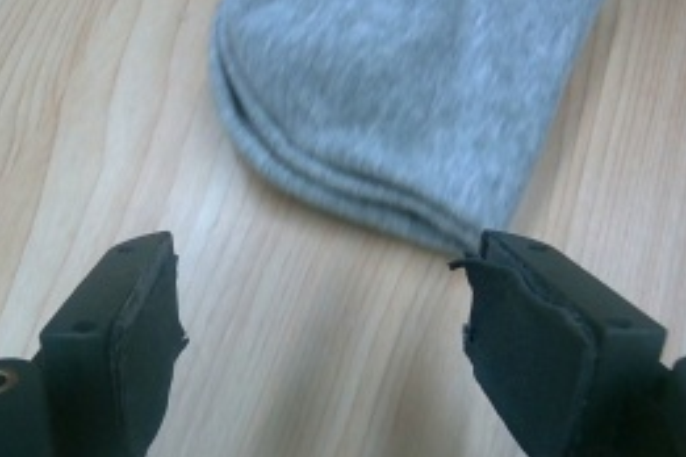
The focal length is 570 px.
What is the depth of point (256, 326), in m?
0.138
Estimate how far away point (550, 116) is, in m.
0.136
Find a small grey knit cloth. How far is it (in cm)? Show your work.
Pixel: (392, 72)
Endpoints: (222, 114), (553, 114)
Apparent size = 553 - 222 = 331 px
Real size ≈ 8.2 cm
Depth = focal length · real size / apparent size = 570 · 8.2 / 331 = 14.1 cm
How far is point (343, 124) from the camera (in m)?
0.138
